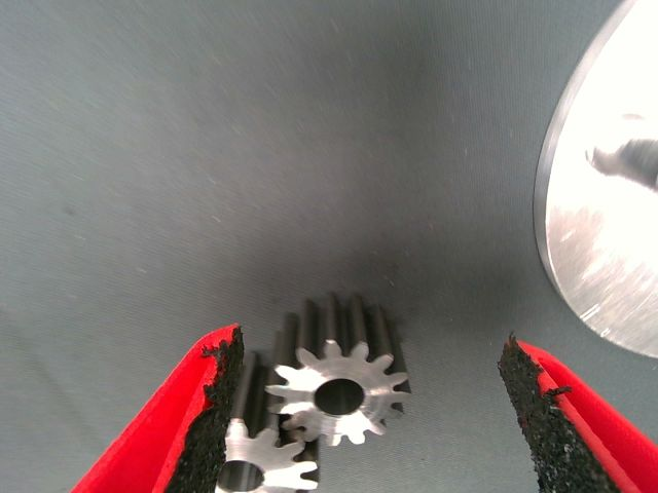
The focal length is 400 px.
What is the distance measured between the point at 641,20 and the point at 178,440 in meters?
0.135

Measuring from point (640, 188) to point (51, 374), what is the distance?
0.662 ft

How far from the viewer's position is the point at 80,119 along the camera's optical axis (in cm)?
10.5

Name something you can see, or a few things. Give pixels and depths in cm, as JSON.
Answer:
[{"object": "smaller gear", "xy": [339, 390], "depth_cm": 12.3}]

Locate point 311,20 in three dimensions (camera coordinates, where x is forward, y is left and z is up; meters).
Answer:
(0.098, 0.006, 0.057)

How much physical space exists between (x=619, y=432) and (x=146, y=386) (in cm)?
14.2

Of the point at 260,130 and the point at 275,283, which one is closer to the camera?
the point at 260,130

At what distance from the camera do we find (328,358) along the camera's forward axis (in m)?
0.113

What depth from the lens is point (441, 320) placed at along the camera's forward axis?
140 millimetres

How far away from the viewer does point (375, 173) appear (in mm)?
115

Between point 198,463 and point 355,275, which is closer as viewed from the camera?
point 198,463

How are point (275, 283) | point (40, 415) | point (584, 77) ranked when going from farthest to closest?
point (40, 415), point (275, 283), point (584, 77)

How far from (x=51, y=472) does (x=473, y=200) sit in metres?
0.196

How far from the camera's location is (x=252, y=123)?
0.353 feet

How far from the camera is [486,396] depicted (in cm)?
15.8

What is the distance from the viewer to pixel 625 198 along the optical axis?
0.117 m

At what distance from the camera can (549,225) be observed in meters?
0.121

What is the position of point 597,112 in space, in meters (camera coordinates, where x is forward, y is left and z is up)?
(0.107, -0.070, 0.037)
